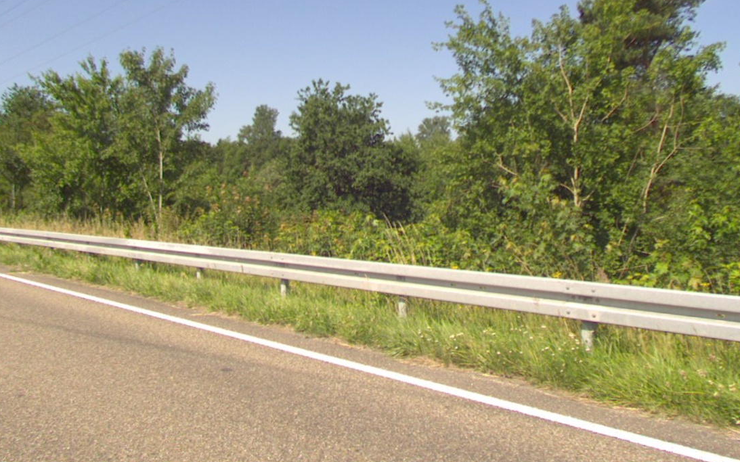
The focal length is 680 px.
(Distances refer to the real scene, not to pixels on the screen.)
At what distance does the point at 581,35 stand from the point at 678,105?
8.81ft

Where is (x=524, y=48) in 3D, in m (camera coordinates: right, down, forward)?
(3.14, -3.62, 13.71)

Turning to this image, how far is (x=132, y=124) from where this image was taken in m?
21.6

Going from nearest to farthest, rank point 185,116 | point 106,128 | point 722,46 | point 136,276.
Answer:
point 136,276 < point 722,46 < point 185,116 < point 106,128

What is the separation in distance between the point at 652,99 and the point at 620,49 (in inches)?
54.0

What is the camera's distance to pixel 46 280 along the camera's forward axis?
38.8 ft

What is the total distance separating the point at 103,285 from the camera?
11017 mm

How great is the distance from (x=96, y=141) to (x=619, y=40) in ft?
59.3

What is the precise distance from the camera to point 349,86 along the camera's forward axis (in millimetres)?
38814

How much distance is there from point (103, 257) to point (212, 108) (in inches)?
427

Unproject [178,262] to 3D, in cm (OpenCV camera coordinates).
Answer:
(-284, 45, 995)

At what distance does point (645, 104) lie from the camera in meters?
13.6

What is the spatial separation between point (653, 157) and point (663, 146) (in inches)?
12.0

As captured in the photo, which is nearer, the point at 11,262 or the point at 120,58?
the point at 11,262

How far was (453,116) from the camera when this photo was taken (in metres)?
12.6

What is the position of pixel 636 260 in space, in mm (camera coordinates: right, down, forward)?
(4552, 465, 11823)

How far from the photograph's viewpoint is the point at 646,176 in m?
12.4

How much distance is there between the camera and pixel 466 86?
1340 centimetres

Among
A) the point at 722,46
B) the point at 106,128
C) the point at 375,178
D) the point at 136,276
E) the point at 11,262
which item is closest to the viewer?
the point at 136,276

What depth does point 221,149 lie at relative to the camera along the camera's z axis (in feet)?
75.2

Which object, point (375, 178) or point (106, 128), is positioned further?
point (375, 178)

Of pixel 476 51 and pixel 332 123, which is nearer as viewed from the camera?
pixel 476 51

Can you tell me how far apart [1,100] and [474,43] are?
55288 mm
